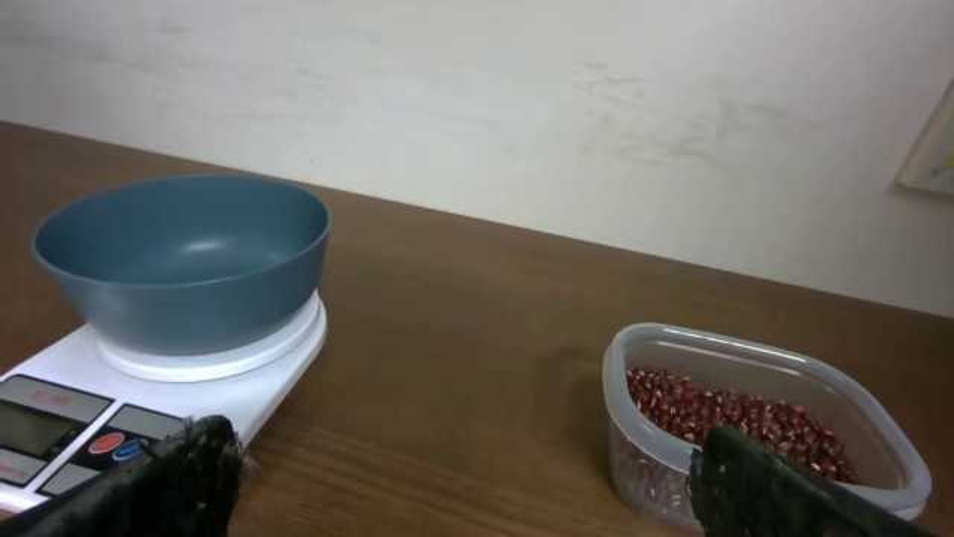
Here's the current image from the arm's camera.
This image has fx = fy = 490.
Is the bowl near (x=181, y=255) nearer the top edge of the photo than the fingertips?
Yes.
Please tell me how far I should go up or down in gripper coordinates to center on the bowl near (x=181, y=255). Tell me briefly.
The gripper should go 7.7 cm down.
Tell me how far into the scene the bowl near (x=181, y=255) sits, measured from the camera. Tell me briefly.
37.6 cm or so.
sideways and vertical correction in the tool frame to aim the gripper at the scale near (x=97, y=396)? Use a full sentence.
It's 22.1 cm to the left and 11.4 cm down in the gripper's frame.
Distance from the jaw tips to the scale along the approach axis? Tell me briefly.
It's 15.1 cm.
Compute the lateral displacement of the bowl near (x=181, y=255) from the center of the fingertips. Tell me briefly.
My estimate is 23.0 cm to the left.
